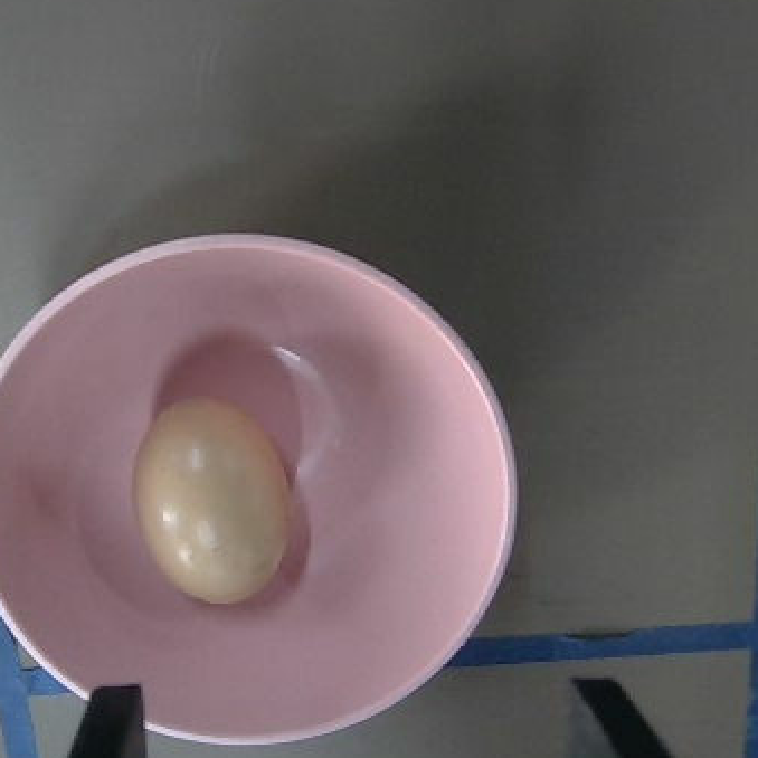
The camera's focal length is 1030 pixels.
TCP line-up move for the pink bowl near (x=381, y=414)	0.019 m right, 0.029 m up
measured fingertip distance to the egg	0.121 m
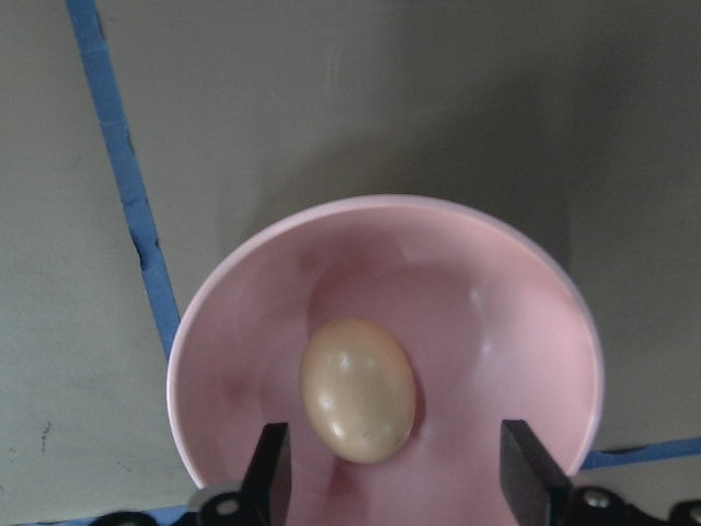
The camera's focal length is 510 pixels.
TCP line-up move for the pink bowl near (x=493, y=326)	0.040 m right, 0.031 m up
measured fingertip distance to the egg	0.030 m
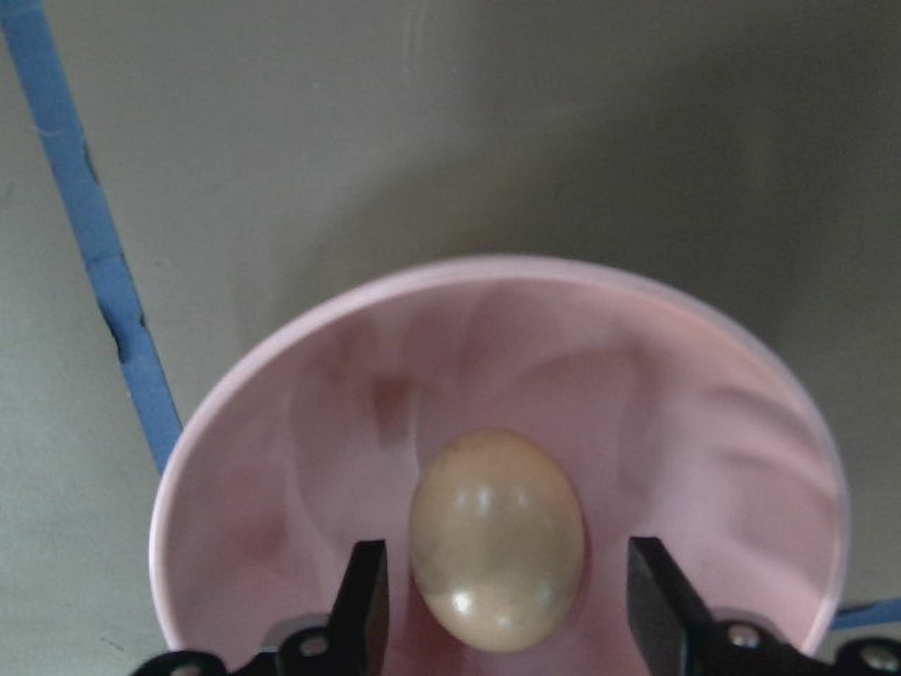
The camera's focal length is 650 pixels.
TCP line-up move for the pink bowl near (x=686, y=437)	0.042 m right, 0.036 m up
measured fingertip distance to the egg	0.026 m
